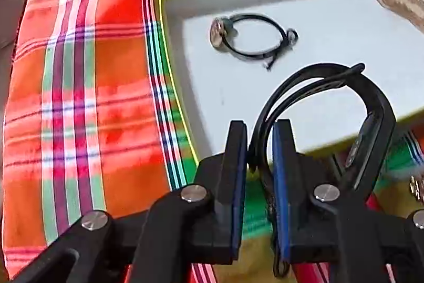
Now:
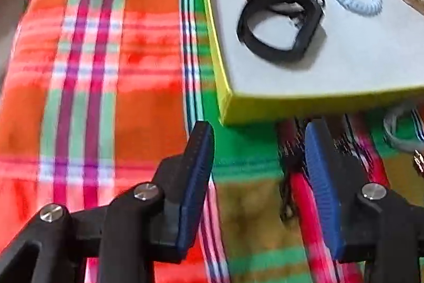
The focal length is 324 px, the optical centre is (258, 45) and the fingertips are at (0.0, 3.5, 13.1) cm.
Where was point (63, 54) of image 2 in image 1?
[47, 143]
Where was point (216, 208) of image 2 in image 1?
[212, 272]
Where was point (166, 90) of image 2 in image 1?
[147, 164]
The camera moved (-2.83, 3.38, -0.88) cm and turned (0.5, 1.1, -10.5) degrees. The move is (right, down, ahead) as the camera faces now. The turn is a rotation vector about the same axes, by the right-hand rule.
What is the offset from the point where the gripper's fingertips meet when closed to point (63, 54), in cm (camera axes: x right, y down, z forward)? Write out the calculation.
Match in image 1: (47, 143)
Lens distortion: too large to triangulate
Depth ≈ 18.1 cm
Right of the camera ≈ -12.5 cm
Down from the camera ≈ 0.5 cm
From the fingertips = (right, down, depth) - fingertips = (-12.5, 0.5, 18.1) - (0.0, 3.5, 13.1) = (-12.5, -3.0, 5.0) cm
Is that point where the fingertips would close? no
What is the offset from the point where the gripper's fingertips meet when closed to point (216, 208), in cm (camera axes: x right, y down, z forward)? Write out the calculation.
Match in image 1: (212, 272)
Lens distortion: too large to triangulate
Depth ≈ 15.1 cm
Right of the camera ≈ -2.1 cm
Down from the camera ≈ 8.4 cm
From the fingertips = (right, down, depth) - fingertips = (-2.1, 8.4, 15.1) - (0.0, 3.5, 13.1) = (-2.1, 4.9, 2.0) cm
Is that point where the fingertips would close? no
